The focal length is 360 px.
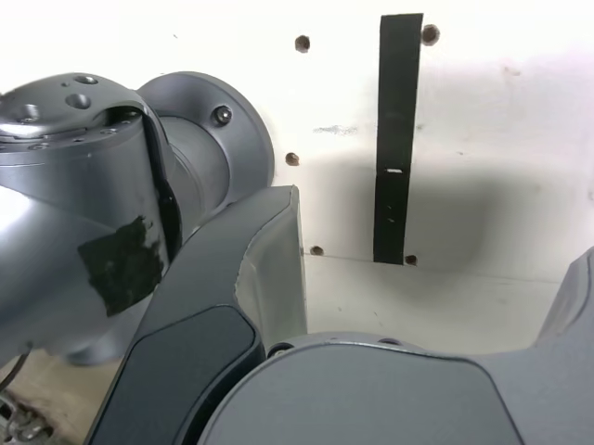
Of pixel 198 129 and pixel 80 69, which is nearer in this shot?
pixel 198 129

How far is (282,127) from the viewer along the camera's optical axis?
21.9cm

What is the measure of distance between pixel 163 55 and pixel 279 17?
7.7 cm

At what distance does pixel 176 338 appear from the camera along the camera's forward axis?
2.72 inches

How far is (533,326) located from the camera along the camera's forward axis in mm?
242

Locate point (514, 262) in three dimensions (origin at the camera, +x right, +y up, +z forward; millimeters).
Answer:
(136, -25, 222)

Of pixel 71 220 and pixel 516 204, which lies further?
pixel 516 204

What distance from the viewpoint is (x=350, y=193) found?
9.04 inches

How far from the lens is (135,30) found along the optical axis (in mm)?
214

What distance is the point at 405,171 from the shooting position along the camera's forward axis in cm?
21.2

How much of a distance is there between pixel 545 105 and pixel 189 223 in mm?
185

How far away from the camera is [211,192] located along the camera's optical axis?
0.204 m

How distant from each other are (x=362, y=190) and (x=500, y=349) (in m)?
0.157

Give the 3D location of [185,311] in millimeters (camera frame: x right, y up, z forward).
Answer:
(-22, -18, 74)

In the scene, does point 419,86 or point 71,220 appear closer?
point 71,220

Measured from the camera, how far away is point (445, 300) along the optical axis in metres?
0.251

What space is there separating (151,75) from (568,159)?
24.2 cm

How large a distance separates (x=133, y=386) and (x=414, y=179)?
0.188 metres

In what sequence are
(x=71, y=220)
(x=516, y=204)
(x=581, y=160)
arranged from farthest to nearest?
1. (x=516, y=204)
2. (x=581, y=160)
3. (x=71, y=220)

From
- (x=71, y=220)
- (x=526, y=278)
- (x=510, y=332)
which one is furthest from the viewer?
(x=510, y=332)

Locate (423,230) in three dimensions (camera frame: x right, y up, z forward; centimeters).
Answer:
(8.2, -0.5, 22.8)

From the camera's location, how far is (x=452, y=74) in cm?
18.0

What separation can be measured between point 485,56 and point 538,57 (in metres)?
0.023
